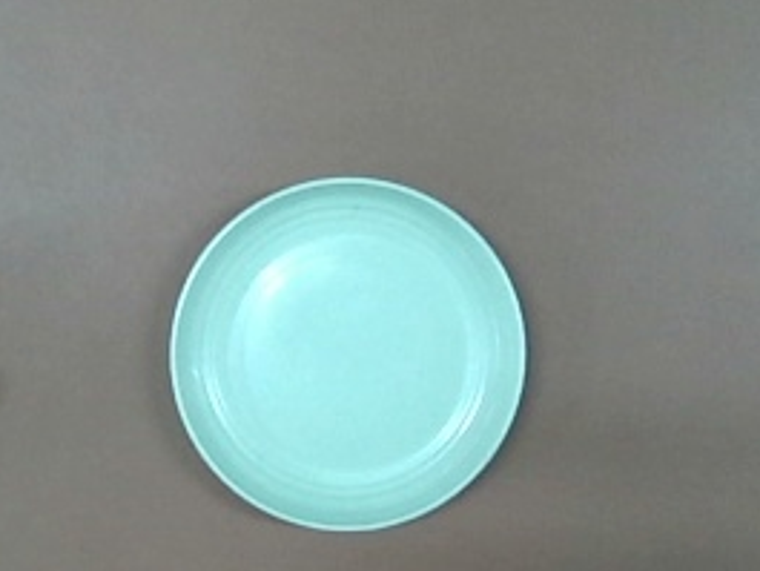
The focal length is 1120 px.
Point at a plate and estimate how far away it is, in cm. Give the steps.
Pixel: (345, 328)
Edge pixels: (170, 354), (523, 354)
Apparent size = 523 − 170 = 353 px
Actual size ≈ 19.8 cm
Distance = focal length × actual size / apparent size = 1120 × 19.8 / 353 = 62.8 cm
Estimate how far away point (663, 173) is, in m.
0.630
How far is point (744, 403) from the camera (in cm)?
64.4
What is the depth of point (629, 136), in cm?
62.8
